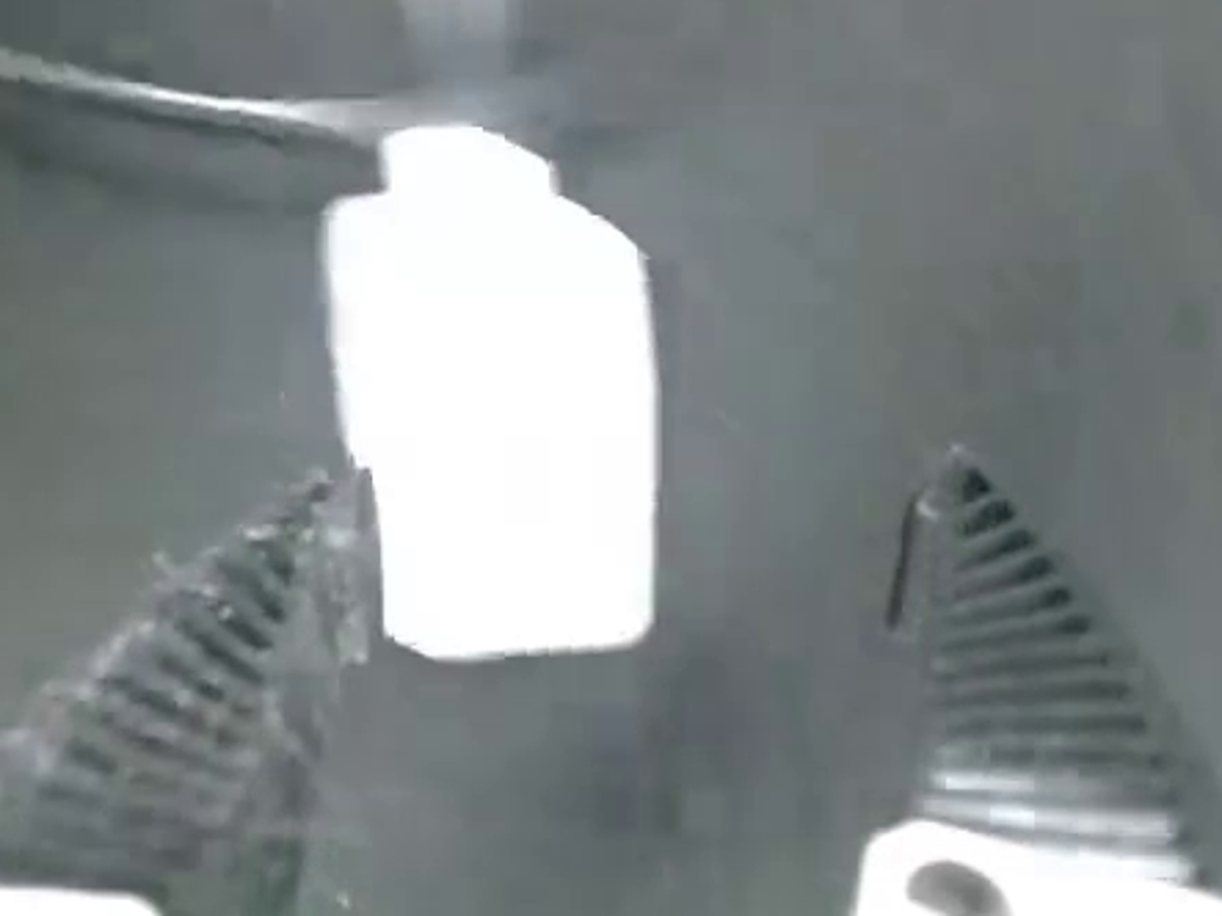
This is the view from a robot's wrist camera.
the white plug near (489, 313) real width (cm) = 4.0
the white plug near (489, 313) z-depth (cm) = 15.5
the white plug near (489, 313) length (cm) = 6.8
